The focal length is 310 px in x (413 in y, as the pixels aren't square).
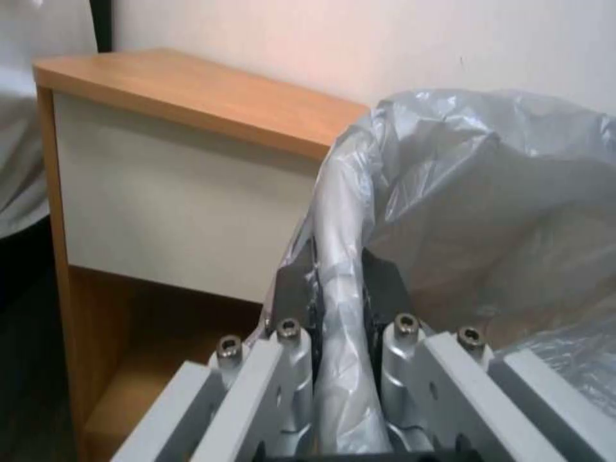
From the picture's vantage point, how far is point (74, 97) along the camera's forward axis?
29.5cm

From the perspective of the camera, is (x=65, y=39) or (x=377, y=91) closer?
(x=65, y=39)

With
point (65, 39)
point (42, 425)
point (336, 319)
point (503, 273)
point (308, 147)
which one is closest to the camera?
point (336, 319)

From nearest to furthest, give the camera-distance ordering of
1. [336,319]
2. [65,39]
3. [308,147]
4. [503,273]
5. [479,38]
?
1. [336,319]
2. [503,273]
3. [308,147]
4. [65,39]
5. [479,38]

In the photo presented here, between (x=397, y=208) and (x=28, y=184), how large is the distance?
0.44 meters

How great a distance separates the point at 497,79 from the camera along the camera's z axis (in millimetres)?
633

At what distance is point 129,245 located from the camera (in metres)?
0.35

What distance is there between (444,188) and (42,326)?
66.2 centimetres

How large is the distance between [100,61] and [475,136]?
1.316 ft

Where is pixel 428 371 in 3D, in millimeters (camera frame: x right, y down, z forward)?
(33, 28, 84)

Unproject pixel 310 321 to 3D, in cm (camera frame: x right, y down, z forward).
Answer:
(0.1, 2.2, 10.6)

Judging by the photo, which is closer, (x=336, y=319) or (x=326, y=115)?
(x=336, y=319)

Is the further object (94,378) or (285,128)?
(94,378)

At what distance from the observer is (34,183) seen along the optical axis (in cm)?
38.1

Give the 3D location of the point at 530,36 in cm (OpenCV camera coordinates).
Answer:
(43.8, -29.3, 60.8)

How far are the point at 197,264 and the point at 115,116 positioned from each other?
0.469ft

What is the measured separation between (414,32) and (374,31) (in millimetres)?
79

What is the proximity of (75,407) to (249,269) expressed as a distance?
0.30m

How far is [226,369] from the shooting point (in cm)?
9.3

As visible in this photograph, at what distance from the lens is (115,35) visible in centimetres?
56.9

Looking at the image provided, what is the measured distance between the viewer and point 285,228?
35.8cm

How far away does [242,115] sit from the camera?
324 millimetres

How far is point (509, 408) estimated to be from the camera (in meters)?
0.07
